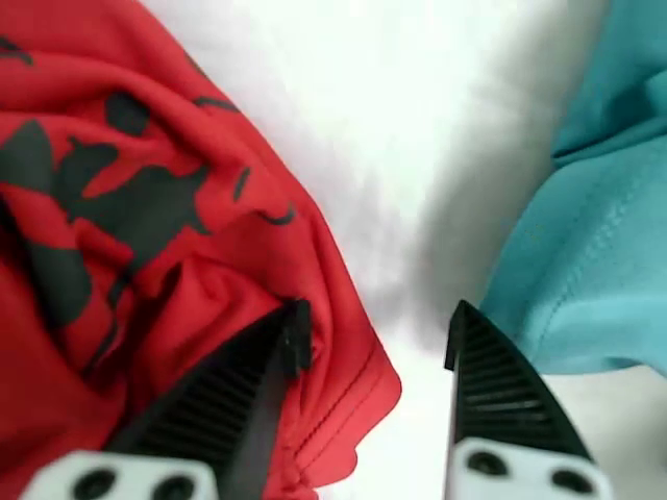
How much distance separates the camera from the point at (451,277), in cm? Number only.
14
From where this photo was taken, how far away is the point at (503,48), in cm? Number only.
11
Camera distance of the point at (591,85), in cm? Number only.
11
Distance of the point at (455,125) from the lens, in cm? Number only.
12
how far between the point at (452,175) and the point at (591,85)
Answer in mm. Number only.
38
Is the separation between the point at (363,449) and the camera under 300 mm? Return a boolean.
True
